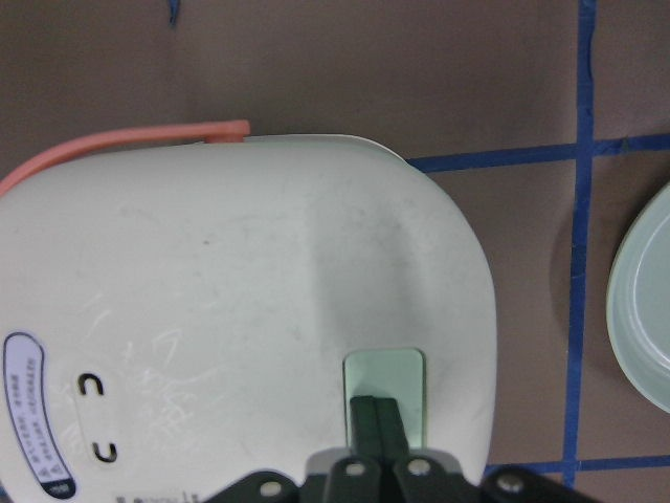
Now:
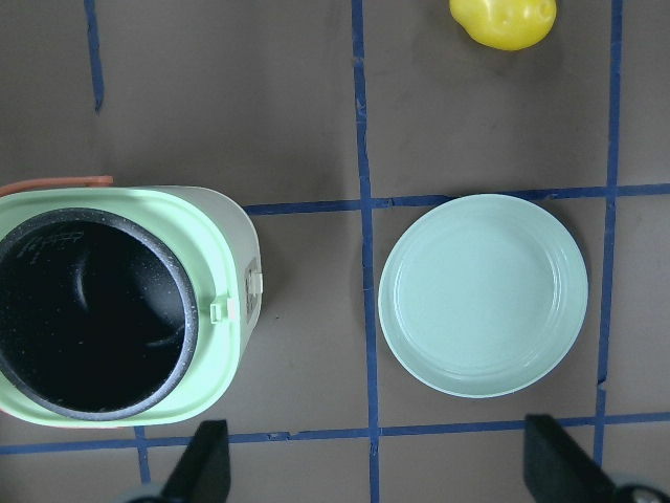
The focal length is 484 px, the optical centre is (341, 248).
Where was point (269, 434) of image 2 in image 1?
hidden
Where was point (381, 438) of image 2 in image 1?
[578, 474]
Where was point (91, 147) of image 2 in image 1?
[168, 79]
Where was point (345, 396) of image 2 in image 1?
[533, 422]
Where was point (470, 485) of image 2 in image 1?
out of view
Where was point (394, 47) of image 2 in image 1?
out of view
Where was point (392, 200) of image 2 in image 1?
[626, 142]
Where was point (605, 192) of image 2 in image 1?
out of view
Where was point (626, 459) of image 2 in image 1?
out of view
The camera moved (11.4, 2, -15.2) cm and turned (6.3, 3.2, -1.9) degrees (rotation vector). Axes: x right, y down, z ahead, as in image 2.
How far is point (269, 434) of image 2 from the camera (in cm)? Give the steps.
Same point in image 1: hidden, so can't triangulate
Estimated depth ≈ 51.2 cm
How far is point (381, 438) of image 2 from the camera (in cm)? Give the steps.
Same point in image 1: (578, 474)
Lens distortion: small
Without the rotation = (578, 474) rotated by (-6.3, -3.2, 1.9) degrees = (550, 543)
Shift in x = 550 − 381 = 169 px
Pixels from centre = 550 − 341 = 209 px
Depth = (focal length × move right − pixels from centre × move ahead) ÷ shift = (484 × 11.4 − 209 × (-15.2)) ÷ 169 = (5517.6 − (-3176.8)) ÷ 169 = 8694.4 ÷ 169 = 51.4 cm
